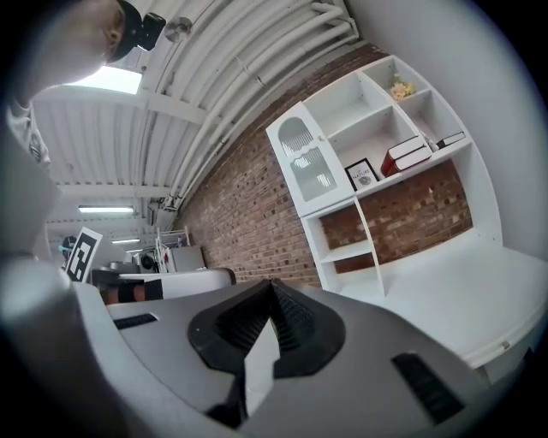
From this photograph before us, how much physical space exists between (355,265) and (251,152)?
4.791ft

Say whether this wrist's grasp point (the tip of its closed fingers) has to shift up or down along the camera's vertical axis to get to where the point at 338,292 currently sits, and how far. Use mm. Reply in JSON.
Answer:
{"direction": "down", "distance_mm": 400}

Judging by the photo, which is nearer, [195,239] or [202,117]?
[202,117]

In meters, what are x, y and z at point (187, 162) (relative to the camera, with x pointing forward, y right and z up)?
(1.560, -1.225, 0.759)

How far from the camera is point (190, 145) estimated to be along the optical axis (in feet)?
5.65

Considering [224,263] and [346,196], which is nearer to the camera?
[346,196]

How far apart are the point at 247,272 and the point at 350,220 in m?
1.25

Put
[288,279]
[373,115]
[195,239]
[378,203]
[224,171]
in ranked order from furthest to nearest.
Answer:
[195,239] → [224,171] → [288,279] → [378,203] → [373,115]

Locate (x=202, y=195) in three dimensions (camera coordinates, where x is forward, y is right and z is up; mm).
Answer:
(2149, -1281, 379)

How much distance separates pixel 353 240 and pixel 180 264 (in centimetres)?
230.9

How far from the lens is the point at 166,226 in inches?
142.20

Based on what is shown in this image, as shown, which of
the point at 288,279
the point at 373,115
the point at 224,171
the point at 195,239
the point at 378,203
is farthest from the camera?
the point at 195,239

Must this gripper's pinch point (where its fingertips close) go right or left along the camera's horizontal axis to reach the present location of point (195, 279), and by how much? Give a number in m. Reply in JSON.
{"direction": "left", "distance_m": 0.059}

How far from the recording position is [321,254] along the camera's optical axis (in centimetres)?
67.4

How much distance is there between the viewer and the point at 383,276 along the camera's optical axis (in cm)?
58.5

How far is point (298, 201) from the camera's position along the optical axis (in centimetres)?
68.6

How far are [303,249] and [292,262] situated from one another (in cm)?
16.6

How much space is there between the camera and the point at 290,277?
1.11 m

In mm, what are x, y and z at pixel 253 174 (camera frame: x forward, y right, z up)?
(1352, -223, 449)

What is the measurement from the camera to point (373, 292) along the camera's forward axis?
1.685ft

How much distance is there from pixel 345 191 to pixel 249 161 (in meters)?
1.16

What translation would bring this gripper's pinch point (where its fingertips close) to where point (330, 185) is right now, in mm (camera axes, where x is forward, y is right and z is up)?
(476, 281, 203)

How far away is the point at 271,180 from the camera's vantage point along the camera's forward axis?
1.20 m

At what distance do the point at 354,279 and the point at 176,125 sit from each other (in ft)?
8.41

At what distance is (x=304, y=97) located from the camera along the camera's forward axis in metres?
0.95

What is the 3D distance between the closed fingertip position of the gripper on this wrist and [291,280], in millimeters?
1135
